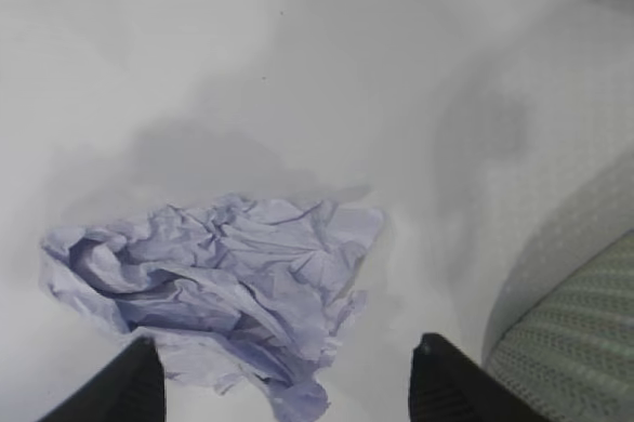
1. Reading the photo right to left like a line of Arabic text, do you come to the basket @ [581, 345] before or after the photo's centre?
before
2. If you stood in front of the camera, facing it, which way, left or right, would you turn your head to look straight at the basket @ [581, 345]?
left
